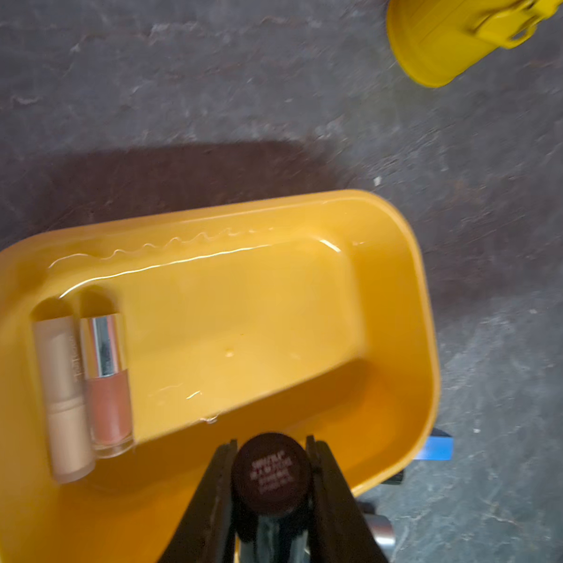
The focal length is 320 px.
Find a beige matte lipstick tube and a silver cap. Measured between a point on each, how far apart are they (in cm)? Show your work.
Beige matte lipstick tube: pixel (64, 394), depth ≈ 17.2 cm
Silver cap: pixel (104, 344), depth ≈ 17.8 cm
Gap in the image plane ≈ 3.1 cm
Depth gap = 17.8 − 17.2 = 0.6 cm
Distance = √(gap in the image plane² + depth gap²) = √(3.1² + 0.6²) = 3.2 cm
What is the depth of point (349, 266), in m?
0.253
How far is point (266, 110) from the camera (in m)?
0.241
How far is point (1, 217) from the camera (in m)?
0.182
